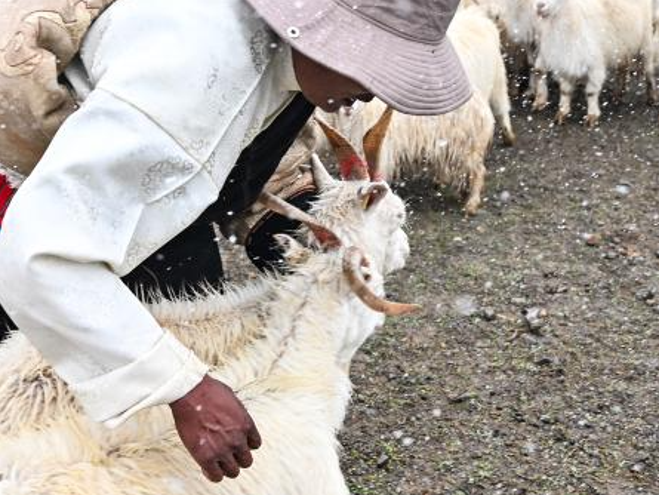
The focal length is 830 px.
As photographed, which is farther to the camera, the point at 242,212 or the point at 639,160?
the point at 639,160

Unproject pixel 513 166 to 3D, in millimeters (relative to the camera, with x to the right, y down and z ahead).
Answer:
(1273, -568, 5985)

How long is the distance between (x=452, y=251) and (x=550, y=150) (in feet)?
6.09

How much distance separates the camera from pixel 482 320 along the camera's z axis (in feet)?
13.3

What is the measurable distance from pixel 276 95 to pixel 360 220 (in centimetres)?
87

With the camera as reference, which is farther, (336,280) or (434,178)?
(434,178)

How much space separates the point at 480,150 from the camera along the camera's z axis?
5191 millimetres

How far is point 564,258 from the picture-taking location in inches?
183

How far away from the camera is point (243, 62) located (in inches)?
54.4

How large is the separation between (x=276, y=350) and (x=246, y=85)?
33.5 inches

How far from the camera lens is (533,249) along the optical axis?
476cm

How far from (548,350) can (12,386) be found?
8.55 ft

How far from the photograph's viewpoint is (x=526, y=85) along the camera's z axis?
7707 millimetres

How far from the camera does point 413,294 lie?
431 centimetres

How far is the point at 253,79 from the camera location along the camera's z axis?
1.40m

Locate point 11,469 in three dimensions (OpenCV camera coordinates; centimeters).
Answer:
(-64, 44, 162)

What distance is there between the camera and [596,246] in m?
4.78

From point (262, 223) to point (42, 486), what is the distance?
1064 millimetres

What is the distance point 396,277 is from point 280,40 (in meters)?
3.11

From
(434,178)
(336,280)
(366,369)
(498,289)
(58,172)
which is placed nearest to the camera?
(58,172)

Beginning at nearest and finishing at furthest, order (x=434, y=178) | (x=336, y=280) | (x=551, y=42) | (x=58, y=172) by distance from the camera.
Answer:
(x=58, y=172) → (x=336, y=280) → (x=434, y=178) → (x=551, y=42)

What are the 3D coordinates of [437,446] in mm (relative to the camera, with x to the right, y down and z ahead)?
(397, 745, 3178)
